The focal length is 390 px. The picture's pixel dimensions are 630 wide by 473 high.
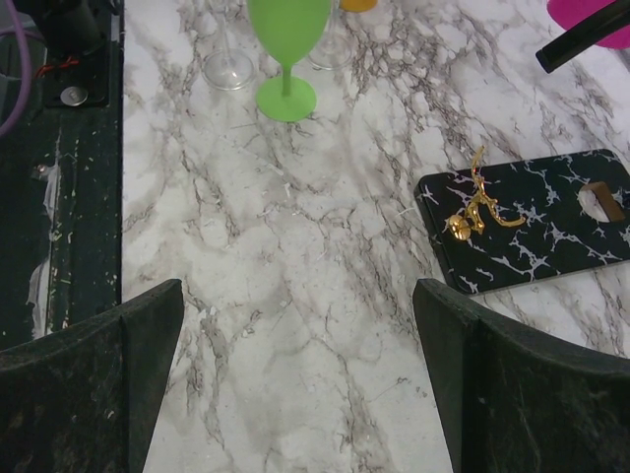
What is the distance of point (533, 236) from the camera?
0.412 metres

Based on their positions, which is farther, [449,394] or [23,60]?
[23,60]

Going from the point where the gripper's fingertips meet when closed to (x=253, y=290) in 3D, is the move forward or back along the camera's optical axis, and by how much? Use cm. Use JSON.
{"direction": "forward", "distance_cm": 23.3}

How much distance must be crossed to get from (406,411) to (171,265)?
0.262 m

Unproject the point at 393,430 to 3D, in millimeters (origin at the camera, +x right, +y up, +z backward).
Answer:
(68, -170, -341)

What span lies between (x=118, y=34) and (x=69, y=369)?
56.3cm

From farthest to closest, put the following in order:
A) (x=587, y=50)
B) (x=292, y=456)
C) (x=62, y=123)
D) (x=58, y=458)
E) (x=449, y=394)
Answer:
1. (x=587, y=50)
2. (x=62, y=123)
3. (x=292, y=456)
4. (x=449, y=394)
5. (x=58, y=458)

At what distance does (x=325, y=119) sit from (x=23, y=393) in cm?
44.9

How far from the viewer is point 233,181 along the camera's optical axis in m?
0.430

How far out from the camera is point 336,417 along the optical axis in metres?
0.342

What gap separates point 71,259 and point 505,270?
1.428ft

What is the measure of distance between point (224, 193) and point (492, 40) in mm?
454

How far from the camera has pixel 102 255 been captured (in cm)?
38.4

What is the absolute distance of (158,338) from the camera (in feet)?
0.405

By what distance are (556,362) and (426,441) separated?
0.318 metres

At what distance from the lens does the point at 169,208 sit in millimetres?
411

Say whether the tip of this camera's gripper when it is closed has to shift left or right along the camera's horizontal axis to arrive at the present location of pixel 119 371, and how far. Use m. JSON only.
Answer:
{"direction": "left", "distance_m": 0.044}

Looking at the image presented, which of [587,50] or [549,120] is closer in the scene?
[549,120]

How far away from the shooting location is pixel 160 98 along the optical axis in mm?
470

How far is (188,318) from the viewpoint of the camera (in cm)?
36.6

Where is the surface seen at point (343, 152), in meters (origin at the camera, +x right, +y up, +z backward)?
(0.031, 0.102, -0.459)

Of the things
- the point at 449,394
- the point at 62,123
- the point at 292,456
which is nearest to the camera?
the point at 449,394

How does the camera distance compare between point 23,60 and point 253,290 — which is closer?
point 253,290

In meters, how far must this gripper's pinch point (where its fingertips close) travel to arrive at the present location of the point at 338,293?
0.244

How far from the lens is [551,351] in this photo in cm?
7.8

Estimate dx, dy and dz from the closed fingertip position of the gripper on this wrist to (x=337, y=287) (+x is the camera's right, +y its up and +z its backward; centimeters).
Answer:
(2.7, -3.1, -24.2)

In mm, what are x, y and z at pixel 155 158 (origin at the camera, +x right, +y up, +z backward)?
(-182, 90, -434)
